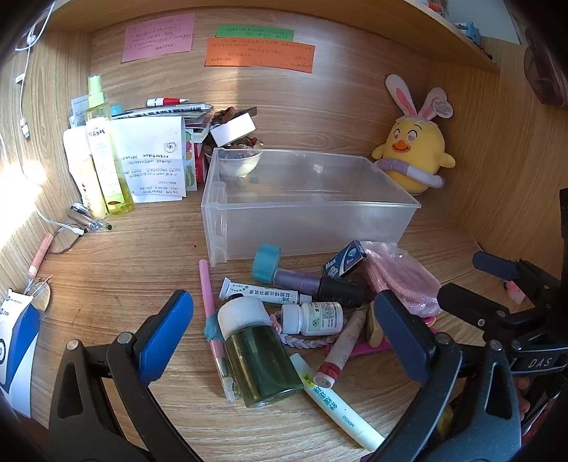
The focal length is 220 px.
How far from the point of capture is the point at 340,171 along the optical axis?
1.187 ft

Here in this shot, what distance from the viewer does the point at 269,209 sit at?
197 millimetres

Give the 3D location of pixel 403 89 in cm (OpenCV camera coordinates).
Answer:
(27.2, -31.9, 36.3)

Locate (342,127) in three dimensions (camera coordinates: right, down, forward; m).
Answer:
(0.131, -0.233, 0.443)

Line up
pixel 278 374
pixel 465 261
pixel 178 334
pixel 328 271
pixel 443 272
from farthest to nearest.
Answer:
pixel 465 261 → pixel 443 272 → pixel 328 271 → pixel 278 374 → pixel 178 334

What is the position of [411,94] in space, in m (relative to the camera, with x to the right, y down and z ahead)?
(0.322, -0.342, 0.401)

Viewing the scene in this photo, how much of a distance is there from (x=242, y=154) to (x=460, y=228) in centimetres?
46.0

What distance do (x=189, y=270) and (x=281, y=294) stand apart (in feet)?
0.339

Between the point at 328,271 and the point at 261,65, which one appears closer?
the point at 328,271

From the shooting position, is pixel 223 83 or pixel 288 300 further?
pixel 223 83

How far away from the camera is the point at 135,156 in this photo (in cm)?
25.2

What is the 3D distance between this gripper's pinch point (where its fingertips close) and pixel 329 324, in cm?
6.4

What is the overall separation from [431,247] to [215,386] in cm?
34.9

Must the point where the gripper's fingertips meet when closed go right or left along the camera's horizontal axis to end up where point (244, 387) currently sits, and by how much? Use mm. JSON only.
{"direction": "left", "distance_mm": 24}

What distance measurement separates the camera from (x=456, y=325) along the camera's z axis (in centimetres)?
17.9

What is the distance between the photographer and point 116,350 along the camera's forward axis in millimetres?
53

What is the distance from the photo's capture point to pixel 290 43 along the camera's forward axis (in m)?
0.306

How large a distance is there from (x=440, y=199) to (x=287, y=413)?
521 mm

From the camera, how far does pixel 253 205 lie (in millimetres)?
192

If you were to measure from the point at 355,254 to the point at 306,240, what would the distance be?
0.057 metres

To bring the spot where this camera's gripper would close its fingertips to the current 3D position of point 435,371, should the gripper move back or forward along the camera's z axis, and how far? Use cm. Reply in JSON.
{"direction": "back", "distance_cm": 8.5}

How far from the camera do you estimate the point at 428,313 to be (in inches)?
6.18

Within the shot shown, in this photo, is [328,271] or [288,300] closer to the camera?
[288,300]

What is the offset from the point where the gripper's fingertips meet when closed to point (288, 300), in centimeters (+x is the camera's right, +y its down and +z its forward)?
(0.4, 2.8, 5.9)

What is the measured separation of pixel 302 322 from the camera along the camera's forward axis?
16.3 cm

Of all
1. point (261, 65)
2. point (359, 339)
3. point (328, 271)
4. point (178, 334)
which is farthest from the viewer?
point (261, 65)

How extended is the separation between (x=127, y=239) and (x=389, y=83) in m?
0.584
